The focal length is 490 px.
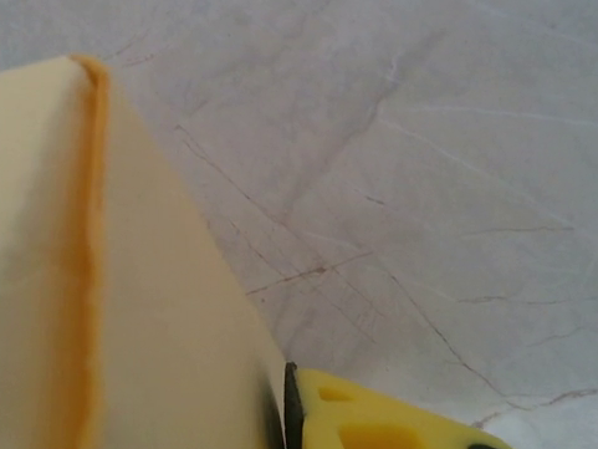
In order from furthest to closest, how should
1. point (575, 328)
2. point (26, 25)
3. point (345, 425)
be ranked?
point (26, 25) → point (575, 328) → point (345, 425)

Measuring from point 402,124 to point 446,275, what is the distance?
41 mm

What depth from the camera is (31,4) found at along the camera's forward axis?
0.487 feet

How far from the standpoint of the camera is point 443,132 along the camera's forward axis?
0.425 ft

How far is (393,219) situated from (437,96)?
0.034m

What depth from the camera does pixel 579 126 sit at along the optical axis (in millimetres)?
125

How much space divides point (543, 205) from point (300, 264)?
0.062 metres

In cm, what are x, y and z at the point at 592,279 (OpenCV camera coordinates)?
(7.0, 1.3, 12.4)

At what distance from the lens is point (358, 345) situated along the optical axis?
0.429 ft

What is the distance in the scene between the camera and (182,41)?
0.461 ft

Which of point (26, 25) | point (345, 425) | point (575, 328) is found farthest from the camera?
point (26, 25)

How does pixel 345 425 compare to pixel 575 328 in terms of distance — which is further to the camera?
pixel 575 328

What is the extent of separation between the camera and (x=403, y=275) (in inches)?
5.11

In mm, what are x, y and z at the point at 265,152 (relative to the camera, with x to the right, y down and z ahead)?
(-10, -20, 136)

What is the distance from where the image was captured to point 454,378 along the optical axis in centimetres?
12.7

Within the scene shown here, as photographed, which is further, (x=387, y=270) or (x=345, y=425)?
(x=387, y=270)

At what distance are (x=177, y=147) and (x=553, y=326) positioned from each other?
10.9cm

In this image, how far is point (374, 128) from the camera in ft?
0.433

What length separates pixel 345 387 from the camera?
81 mm

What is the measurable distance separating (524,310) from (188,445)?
0.308ft

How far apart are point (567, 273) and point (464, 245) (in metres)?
0.024

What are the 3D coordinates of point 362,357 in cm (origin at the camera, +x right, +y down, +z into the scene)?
(1.6, 3.5, 13.1)

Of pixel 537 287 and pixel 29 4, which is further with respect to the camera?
pixel 29 4
